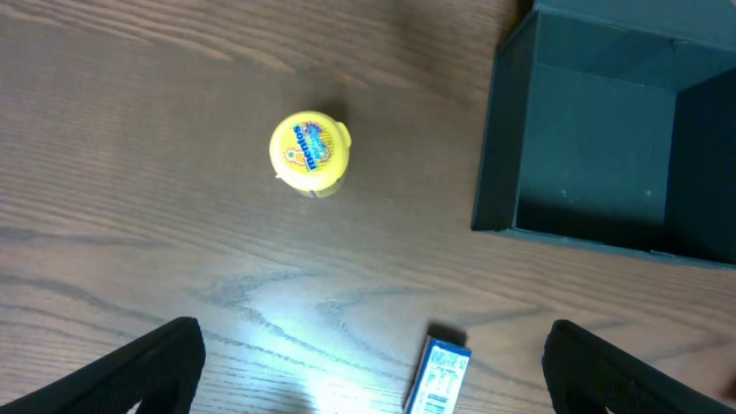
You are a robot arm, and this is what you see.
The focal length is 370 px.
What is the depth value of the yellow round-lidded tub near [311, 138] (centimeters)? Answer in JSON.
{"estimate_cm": 26.0}
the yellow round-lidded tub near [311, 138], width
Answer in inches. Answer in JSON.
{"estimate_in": 2.2}
